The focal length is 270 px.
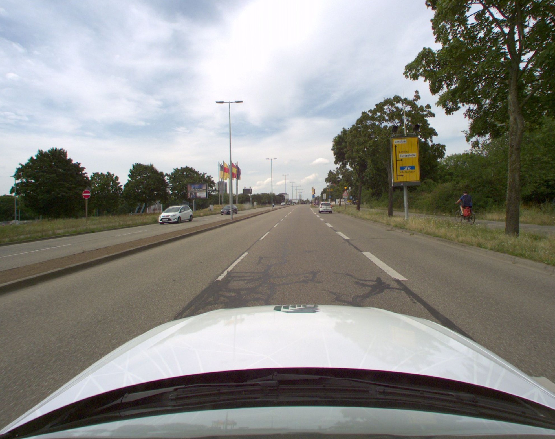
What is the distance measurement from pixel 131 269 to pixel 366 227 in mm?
13464

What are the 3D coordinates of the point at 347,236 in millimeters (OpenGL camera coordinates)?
(3146, -744, -12117)

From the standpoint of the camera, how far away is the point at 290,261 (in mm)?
7294

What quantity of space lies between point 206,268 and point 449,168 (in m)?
76.2

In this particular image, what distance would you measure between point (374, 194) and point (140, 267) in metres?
46.9

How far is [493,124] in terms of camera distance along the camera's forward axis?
1160cm

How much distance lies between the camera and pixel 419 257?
7.41 metres

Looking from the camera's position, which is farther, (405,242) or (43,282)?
(405,242)

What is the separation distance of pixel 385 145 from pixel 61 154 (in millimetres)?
63591

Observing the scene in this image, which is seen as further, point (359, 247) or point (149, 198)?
point (149, 198)

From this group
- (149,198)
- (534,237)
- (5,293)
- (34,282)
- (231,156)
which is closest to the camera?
(5,293)

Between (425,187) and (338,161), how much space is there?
11269 mm

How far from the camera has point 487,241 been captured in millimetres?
7994

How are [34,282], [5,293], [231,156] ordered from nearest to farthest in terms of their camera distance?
1. [5,293]
2. [34,282]
3. [231,156]

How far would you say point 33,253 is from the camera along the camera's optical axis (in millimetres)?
10685

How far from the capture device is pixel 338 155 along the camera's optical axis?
102ft

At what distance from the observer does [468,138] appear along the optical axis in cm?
1193

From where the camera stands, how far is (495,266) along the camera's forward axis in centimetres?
619

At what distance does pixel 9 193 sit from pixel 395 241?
66.6 meters

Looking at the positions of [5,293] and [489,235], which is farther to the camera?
[489,235]

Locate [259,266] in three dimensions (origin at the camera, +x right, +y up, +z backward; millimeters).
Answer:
(-430, -1139, -6899)

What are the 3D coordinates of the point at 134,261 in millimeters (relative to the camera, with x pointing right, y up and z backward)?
(-3949, -1131, -7976)

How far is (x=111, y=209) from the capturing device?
77.5 meters
